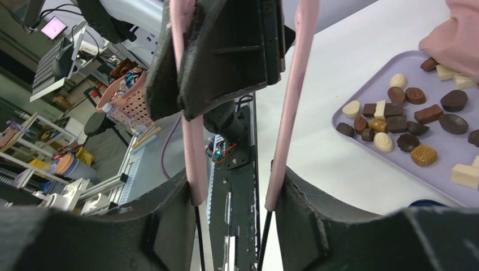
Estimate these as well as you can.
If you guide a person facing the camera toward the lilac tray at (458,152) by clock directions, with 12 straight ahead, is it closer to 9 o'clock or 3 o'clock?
9 o'clock

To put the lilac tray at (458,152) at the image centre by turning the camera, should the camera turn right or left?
Right

